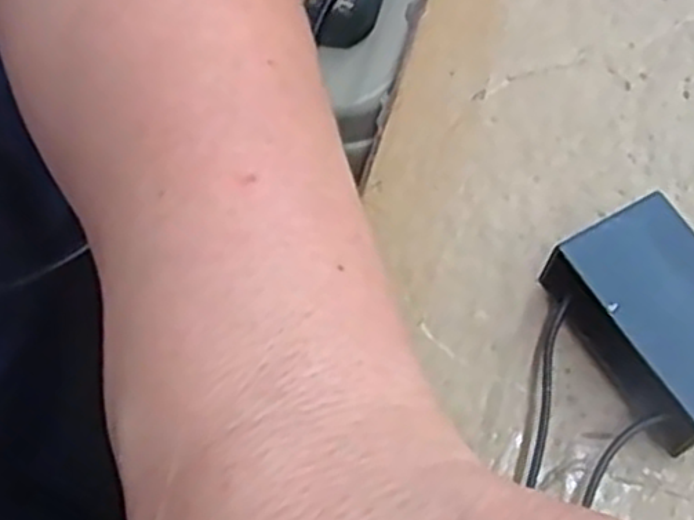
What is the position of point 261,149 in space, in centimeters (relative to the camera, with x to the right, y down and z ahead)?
(-1.5, -2.0, 16.9)

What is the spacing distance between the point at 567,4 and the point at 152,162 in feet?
0.418

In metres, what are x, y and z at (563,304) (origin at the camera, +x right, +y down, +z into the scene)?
(0.047, 0.010, 0.199)

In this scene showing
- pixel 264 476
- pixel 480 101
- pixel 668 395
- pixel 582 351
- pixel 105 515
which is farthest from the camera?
pixel 105 515

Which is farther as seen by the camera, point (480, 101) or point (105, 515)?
point (105, 515)

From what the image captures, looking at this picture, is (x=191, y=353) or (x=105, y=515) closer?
(x=191, y=353)

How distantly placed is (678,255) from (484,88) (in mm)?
68

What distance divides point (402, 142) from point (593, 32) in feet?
0.193

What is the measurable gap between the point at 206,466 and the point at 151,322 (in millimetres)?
29

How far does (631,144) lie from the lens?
22.2 cm

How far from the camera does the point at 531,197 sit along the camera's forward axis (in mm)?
219

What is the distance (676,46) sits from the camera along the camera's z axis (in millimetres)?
233

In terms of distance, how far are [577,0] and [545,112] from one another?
36 mm

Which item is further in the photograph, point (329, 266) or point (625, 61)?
point (625, 61)

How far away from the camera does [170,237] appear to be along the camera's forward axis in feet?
0.512

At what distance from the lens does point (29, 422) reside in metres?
0.381

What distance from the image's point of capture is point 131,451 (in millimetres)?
143

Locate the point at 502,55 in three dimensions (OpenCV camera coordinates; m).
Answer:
(0.040, -0.052, 0.236)

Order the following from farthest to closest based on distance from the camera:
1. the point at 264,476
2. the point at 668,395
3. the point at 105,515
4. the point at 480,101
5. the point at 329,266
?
the point at 105,515 → the point at 480,101 → the point at 668,395 → the point at 329,266 → the point at 264,476

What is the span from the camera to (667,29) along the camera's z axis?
236mm

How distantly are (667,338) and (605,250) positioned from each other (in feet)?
0.072

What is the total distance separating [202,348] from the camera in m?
0.142

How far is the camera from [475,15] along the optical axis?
24.3 cm
